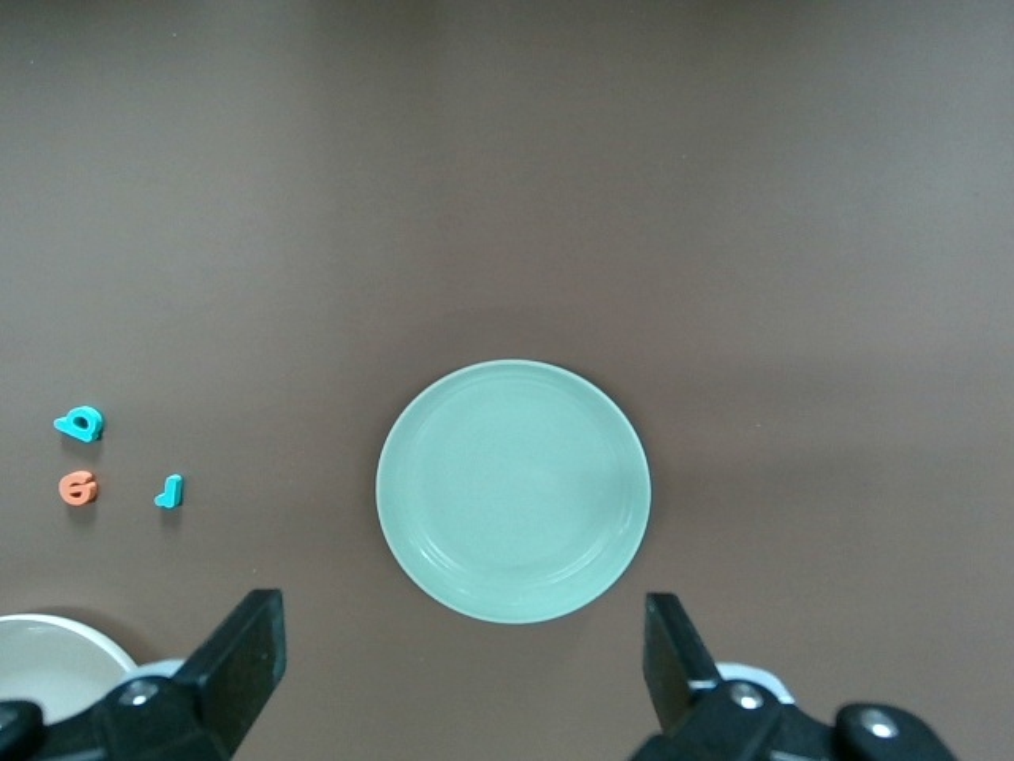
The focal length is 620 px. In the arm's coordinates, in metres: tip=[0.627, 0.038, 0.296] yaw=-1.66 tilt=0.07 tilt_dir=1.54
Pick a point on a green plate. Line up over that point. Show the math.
Green plate: pixel (515, 484)
Spot straight below the gripper: (519, 416)
Offset right in the picture ≈ -0.003 m
Offset up in the picture ≈ -0.053 m
Picture right, in the arm's axes = (cos(yaw), sin(yaw)) = (cos(-1.66), sin(-1.66)) = (-0.089, -0.996)
Picture up, in the arm's axes = (-sin(yaw), cos(yaw)) = (0.996, -0.089)
Move = offset right × picture right + offset up × picture up = -0.003 × (-0.089, -0.996) + (-0.053) × (0.996, -0.089) = (-0.053, 0.008) m
Goal = tip + move = (0.627, 0.038) + (-0.053, 0.008) = (0.574, 0.046) m
Distance to move = √((-0.053)² + 0.008²) = 0.054 m
Already lined up (within 0.02 m)? 0.054 ≥ 0.02, so no
